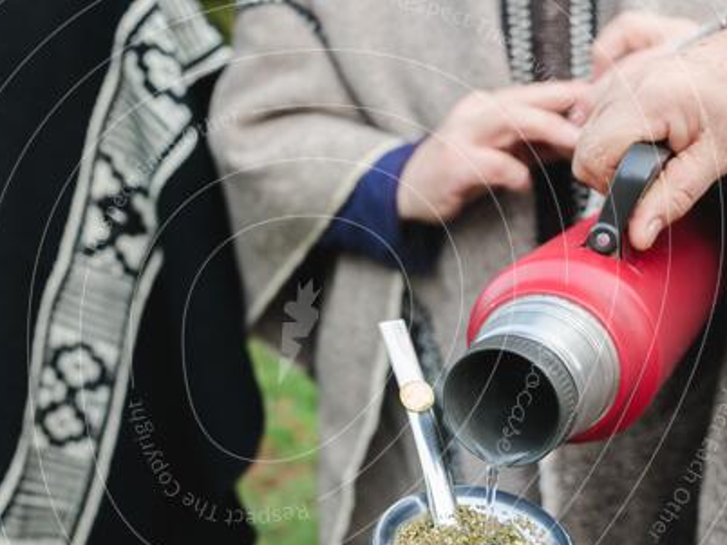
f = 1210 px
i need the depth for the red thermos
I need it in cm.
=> 54.3 cm.
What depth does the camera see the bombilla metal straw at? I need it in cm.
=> 55.0 cm.
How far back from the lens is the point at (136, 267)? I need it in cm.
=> 90.1 cm.
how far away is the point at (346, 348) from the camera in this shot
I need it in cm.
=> 88.8 cm.
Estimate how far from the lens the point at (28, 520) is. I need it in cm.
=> 95.1 cm.
